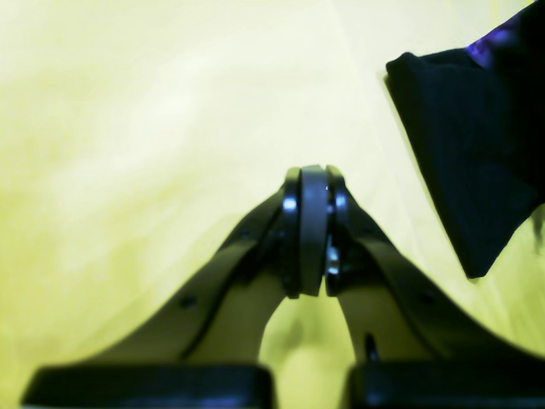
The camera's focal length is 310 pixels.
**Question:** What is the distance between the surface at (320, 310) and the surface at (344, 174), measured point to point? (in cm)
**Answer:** 8.4 centimetres

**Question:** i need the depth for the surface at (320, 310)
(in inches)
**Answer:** 6.3 inches

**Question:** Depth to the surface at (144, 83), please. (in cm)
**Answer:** 15.1 centimetres

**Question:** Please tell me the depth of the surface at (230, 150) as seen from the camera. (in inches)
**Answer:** 6.4 inches

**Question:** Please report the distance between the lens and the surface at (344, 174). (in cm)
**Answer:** 19.2 centimetres

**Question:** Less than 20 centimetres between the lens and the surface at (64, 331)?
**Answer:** Yes

